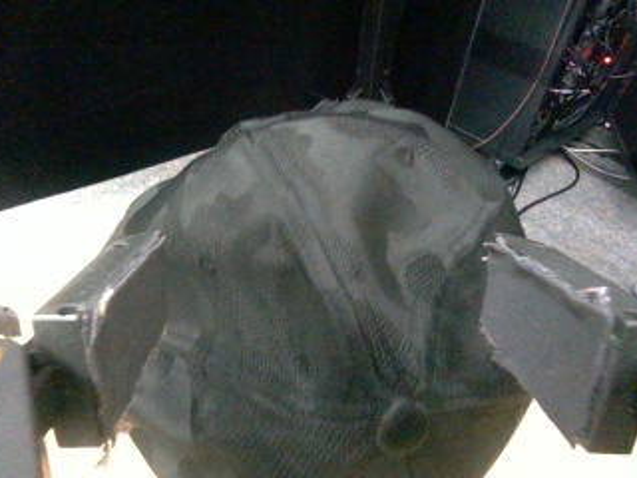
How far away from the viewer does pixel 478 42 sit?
1.37 m

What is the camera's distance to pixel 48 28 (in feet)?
2.71

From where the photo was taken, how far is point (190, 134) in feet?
3.86

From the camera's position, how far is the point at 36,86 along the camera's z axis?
0.87 metres

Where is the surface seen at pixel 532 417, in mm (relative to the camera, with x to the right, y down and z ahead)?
(164, 138, 348)

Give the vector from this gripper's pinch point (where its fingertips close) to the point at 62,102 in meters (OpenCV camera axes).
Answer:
(-0.571, -0.312, 0.804)

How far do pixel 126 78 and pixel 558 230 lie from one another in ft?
4.49

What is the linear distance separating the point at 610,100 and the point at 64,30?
1932mm

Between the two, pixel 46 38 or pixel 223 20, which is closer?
pixel 46 38

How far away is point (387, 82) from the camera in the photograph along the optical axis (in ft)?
5.05

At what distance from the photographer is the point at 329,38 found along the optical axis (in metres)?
1.32

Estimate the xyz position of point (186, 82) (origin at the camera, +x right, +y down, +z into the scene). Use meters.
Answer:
(-0.341, -0.402, 1.085)

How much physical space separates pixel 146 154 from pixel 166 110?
0.13 m

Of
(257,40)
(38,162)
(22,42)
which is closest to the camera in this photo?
(22,42)

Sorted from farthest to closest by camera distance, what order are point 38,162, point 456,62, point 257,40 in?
point 456,62 > point 257,40 > point 38,162

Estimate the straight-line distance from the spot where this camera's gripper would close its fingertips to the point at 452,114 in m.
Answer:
1.58

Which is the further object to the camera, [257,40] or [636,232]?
[636,232]

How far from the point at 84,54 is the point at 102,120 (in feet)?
0.51

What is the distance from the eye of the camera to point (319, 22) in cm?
127.1

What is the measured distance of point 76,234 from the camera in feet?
1.86

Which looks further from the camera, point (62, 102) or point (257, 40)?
point (257, 40)

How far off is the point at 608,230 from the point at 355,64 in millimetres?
982

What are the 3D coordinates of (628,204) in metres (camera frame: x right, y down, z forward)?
(1.063, -0.120, 1.584)

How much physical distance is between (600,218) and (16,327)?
1697mm

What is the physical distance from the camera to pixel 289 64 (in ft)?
4.18

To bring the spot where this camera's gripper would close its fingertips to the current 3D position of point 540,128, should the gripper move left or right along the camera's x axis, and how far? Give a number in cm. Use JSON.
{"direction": "right", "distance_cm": 79.8}
